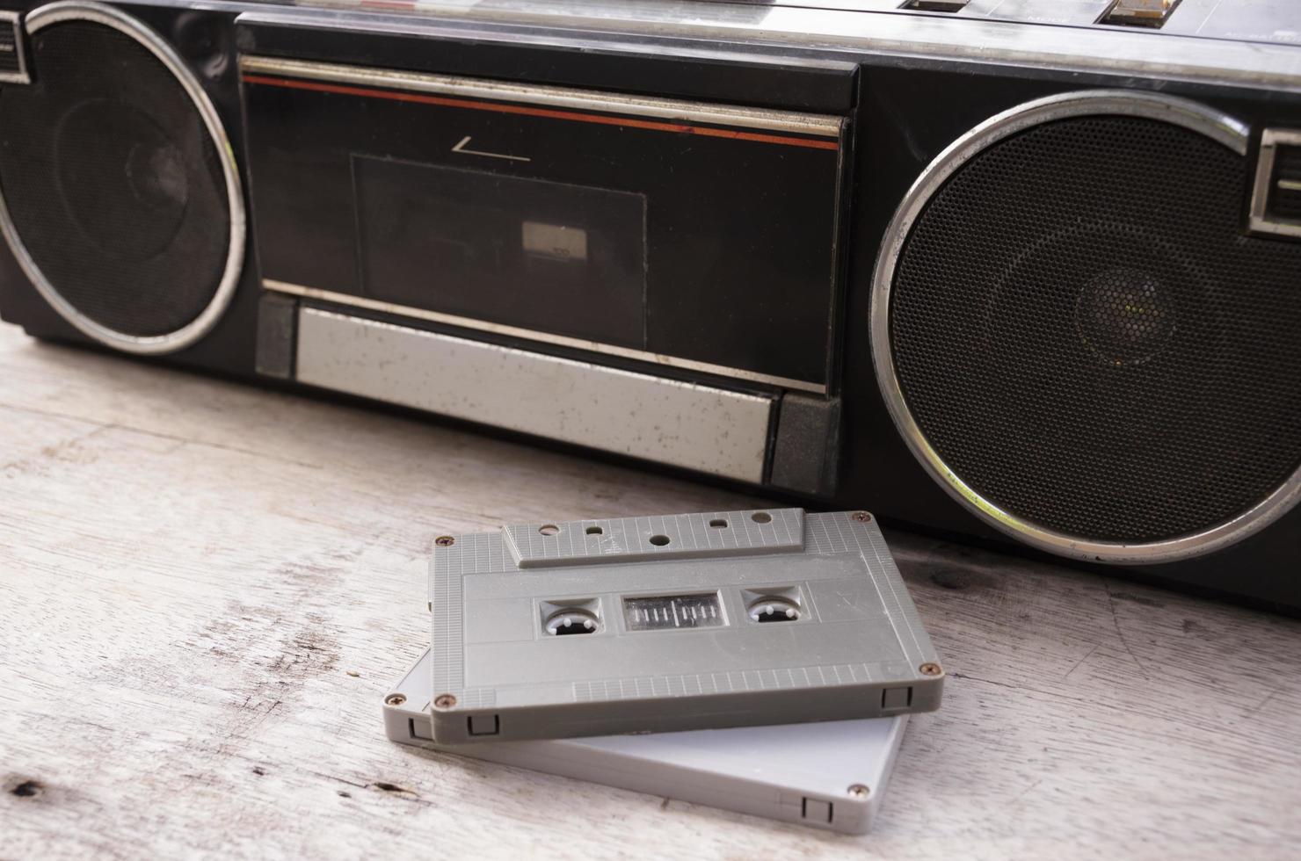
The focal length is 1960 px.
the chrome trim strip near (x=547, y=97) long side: 14.2 centimeters
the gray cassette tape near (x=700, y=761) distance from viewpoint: 39.5 centimeters
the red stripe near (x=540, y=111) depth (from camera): 46.9 centimeters
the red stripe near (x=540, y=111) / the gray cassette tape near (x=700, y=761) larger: the red stripe
